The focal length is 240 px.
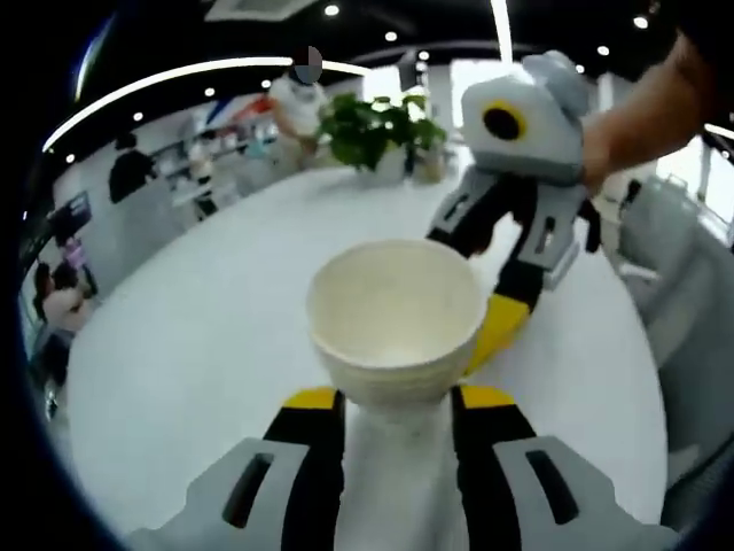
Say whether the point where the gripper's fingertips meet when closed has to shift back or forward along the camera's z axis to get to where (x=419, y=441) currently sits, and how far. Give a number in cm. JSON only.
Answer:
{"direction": "forward", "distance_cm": 2.3}

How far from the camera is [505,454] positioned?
0.168 feet

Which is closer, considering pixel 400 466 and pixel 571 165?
pixel 571 165

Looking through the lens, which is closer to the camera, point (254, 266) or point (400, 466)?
point (400, 466)

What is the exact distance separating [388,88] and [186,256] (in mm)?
6025

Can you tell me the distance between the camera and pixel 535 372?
17.8 centimetres

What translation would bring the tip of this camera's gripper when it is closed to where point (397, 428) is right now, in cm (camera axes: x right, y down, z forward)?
(0.7, 5.6, 3.2)

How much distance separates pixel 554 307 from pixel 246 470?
0.300 meters

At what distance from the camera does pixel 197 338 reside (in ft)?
0.783

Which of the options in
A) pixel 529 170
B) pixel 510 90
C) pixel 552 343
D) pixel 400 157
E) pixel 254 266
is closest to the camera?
pixel 510 90

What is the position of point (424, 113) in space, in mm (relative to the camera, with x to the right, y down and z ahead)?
(96, -489, 579)

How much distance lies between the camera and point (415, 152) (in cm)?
67.1

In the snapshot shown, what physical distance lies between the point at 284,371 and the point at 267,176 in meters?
2.692

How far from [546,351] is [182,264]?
0.700m

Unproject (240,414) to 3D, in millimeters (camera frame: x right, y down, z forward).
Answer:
(-134, 117, 162)

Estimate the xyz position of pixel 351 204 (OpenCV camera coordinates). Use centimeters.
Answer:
(-9.6, -18.7, 56.3)

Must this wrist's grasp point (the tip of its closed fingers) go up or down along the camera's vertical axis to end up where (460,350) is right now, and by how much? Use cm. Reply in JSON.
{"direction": "up", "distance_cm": 2.7}

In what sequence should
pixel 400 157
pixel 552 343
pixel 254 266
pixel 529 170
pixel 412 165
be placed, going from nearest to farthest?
pixel 529 170, pixel 552 343, pixel 254 266, pixel 400 157, pixel 412 165

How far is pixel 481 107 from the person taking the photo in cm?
10.5

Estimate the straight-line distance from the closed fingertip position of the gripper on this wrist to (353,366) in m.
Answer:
0.055

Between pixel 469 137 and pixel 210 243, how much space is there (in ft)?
2.080

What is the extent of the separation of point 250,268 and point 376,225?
239mm

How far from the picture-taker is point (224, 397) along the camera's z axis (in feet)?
0.574

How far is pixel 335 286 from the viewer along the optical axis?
11.1 centimetres

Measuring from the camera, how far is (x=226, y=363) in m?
0.208

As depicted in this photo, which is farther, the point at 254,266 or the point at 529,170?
the point at 254,266

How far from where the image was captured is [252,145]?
3553 millimetres
